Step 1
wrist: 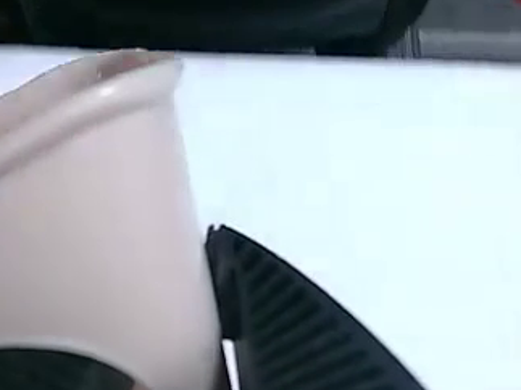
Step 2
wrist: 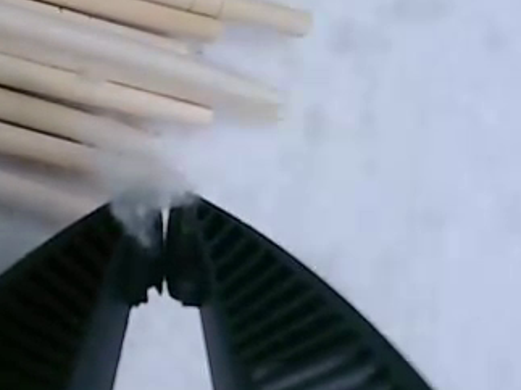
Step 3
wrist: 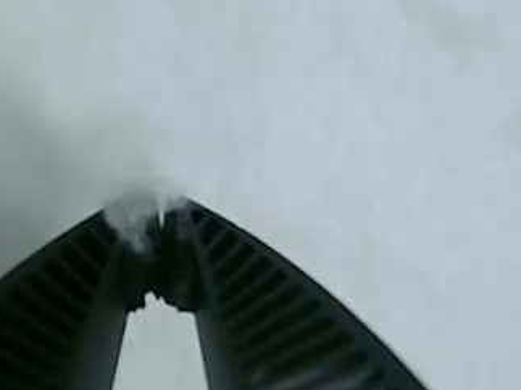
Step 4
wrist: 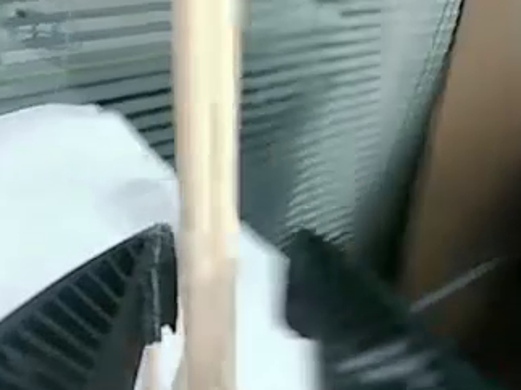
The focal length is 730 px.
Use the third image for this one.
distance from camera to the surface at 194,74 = 0.168 m.
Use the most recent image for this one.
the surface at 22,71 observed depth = 0.686 m.
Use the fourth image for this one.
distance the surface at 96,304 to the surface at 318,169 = 0.967 m.
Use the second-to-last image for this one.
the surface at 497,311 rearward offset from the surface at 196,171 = 0.029 m.
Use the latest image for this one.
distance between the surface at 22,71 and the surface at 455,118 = 0.664 m.
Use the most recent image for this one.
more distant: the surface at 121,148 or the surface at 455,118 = The surface at 455,118.
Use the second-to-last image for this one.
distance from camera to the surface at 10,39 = 0.152 m.
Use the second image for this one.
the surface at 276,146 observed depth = 0.155 m.
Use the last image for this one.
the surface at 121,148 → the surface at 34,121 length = 0.088 m.
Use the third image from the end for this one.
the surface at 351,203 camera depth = 0.159 m.
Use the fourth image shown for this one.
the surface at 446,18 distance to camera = 1.054 m.
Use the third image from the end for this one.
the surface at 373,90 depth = 0.163 m.
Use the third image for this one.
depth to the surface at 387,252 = 0.185 m.
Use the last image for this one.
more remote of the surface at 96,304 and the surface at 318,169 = The surface at 318,169.
